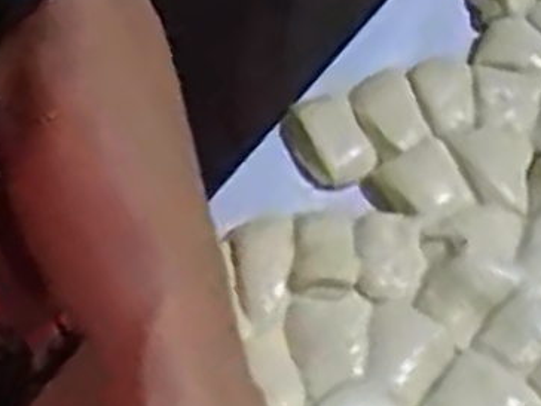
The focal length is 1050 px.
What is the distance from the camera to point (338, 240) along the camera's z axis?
44.4 cm

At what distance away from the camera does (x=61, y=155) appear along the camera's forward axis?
346mm

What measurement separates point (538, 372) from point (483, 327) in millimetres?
27

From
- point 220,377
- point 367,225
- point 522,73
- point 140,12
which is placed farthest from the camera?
point 522,73

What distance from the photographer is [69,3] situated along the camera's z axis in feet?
1.213

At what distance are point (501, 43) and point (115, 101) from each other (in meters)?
0.232

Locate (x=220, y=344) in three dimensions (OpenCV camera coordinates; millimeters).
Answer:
(-15, 43, 328)

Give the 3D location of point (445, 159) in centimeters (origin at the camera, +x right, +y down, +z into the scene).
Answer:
(7.9, -2.0, 47.4)

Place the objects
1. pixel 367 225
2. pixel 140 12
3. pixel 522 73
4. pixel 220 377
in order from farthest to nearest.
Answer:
1. pixel 522 73
2. pixel 367 225
3. pixel 140 12
4. pixel 220 377

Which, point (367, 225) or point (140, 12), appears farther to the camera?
point (367, 225)

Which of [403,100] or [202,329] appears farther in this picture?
[403,100]

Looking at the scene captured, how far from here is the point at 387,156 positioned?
478 mm

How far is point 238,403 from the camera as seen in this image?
31.8 cm

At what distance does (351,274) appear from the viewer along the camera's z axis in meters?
0.431

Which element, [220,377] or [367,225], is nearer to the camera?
[220,377]

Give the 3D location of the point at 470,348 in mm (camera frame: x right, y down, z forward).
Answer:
(79, 57, 416)

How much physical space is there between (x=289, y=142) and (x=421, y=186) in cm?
6.5

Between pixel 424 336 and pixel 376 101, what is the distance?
12.4cm

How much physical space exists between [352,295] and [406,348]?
3.1 cm

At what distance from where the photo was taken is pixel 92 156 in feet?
1.132

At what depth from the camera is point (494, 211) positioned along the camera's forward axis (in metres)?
0.456

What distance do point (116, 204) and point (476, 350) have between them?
0.162 m

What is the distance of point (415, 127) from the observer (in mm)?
484
